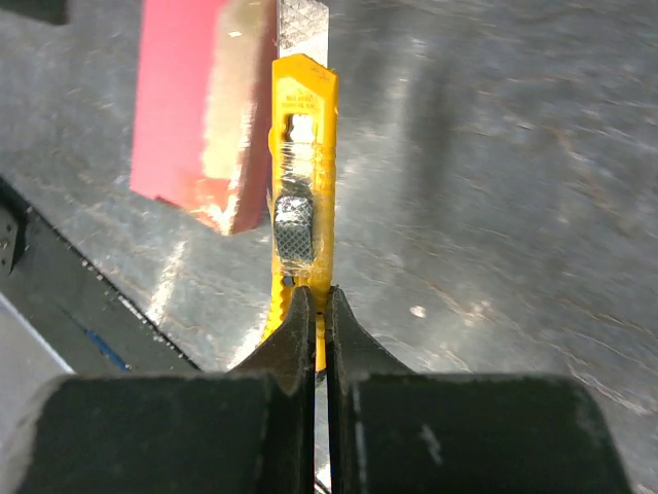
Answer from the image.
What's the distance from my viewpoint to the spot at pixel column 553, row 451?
About 3.1 cm

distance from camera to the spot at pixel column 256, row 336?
About 26.6 cm

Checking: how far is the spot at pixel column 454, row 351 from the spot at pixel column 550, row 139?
About 11.0 cm

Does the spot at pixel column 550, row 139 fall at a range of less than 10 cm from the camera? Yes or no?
No

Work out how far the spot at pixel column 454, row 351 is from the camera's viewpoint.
About 20.7 cm

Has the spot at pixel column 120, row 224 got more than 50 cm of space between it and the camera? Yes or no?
No

